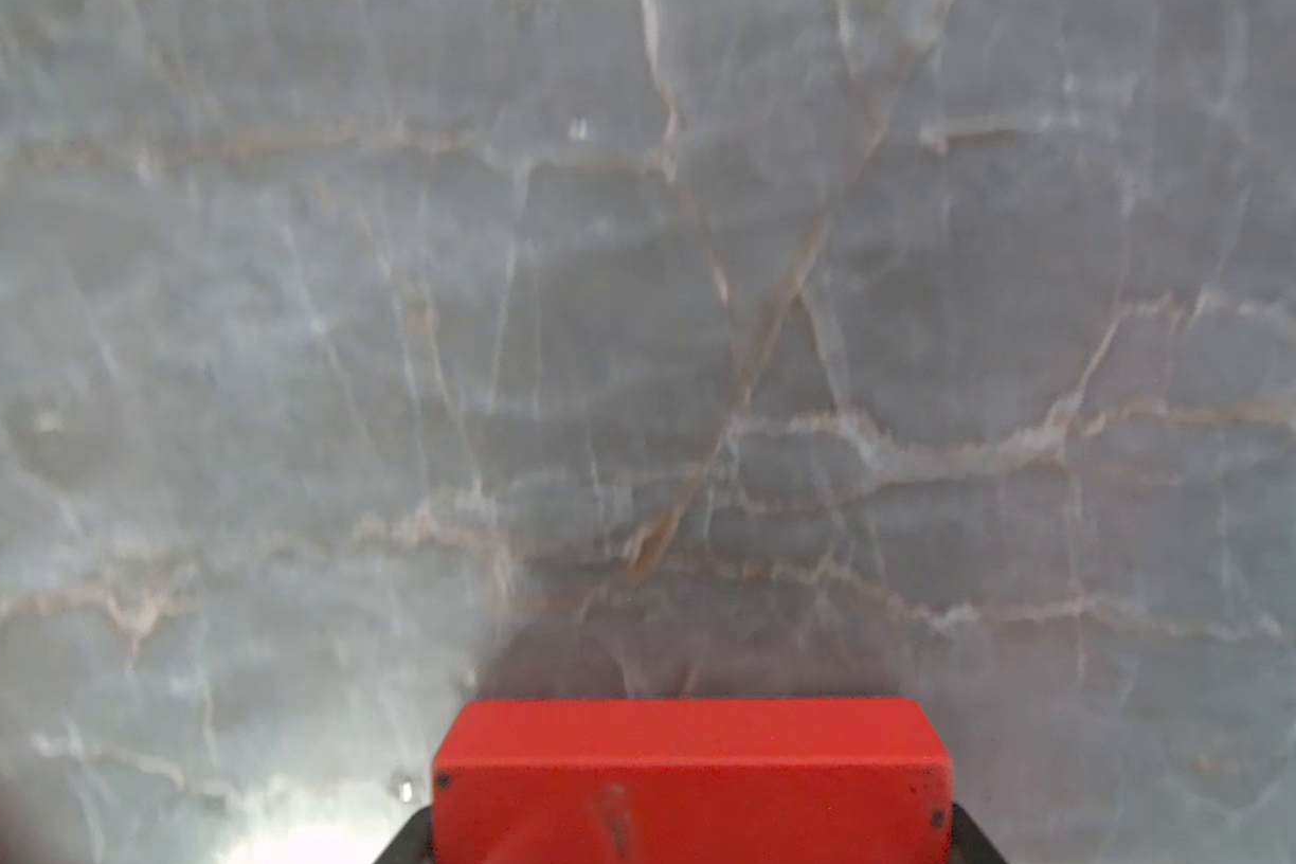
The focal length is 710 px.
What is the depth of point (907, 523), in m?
0.096
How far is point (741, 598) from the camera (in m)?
0.097
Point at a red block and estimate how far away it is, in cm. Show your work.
Pixel: (707, 846)
Endpoints: (434, 848), (948, 844)
Span in pixels = sqrt((948 - 434)^2 + (848 - 844)^2) = 514 px
Real span: about 6.0 cm
Distance = focal length * real span / span in pixels = 710 * 6.0 / 514 = 8.3 cm
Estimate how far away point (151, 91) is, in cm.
9.0
